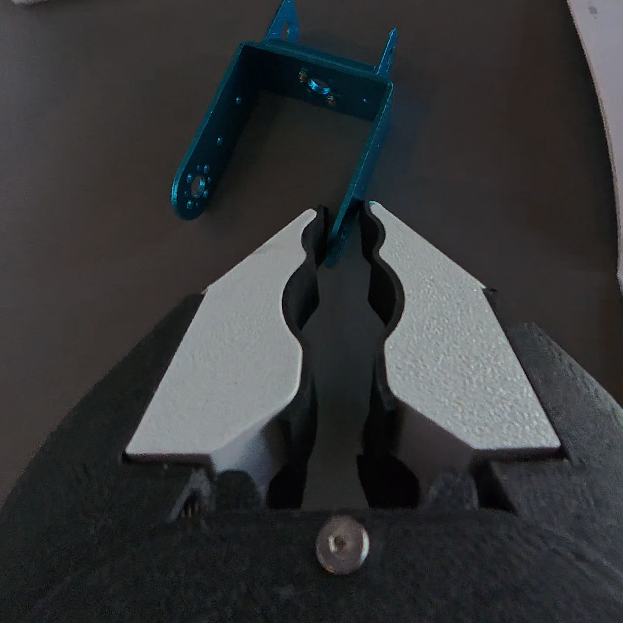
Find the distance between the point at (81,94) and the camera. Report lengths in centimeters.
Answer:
Estimated at 17.2 cm.
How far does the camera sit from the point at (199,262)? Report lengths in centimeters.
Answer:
Roughly 15.7 cm from the viewpoint.
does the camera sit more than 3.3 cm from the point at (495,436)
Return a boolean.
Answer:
true
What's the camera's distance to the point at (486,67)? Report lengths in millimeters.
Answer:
Estimated at 150 mm.
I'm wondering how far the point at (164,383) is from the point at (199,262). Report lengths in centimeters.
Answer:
About 8.4 cm, straight-line.
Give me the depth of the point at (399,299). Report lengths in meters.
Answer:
About 0.093 m.
